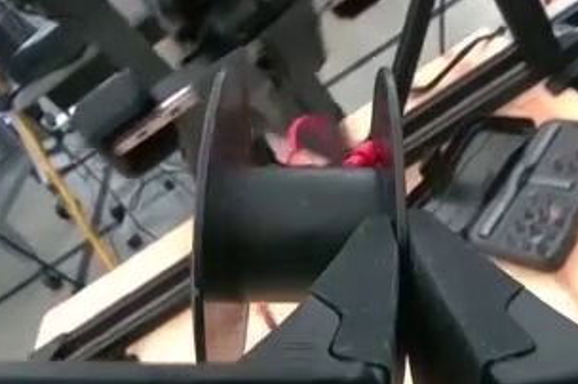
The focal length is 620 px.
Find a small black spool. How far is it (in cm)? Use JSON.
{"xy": [280, 213], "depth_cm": 11.2}
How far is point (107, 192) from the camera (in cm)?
292.6
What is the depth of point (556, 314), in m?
0.067
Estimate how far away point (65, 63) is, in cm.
96.9
